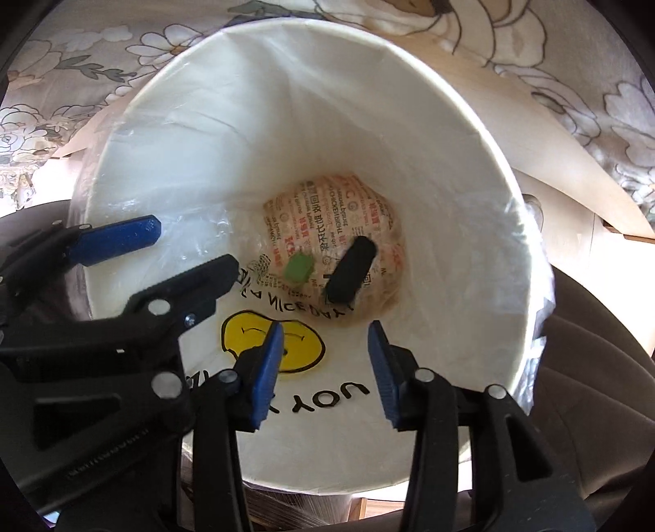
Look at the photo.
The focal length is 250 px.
1. what is distance between the point at column 381, row 472 and the point at column 224, row 203
Answer in inches.
9.4 inches
2. Check which of the point at column 496, row 260 and the point at column 121, row 241 is farther from the camera.
The point at column 121, row 241.
3. Estimate depth: the point at column 441, row 377. Answer in inches.
That's 2.9 inches.
4. For this image, is the point at column 224, row 203 less than 5.4 inches away from the camera?
No
5. How far is the point at column 249, row 59 away from the point at column 496, row 260 in inches?
~5.4 inches
6. From where this photo was taken, how far away is the point at column 249, row 59 in inches?
That's 3.3 inches.
7. What's the camera's distance to the point at column 381, row 472 in inches?
About 4.0 inches from the camera.
8. Could you estimate how far the point at column 450, row 350 is from the camera in inches?
Close to 5.0 inches.
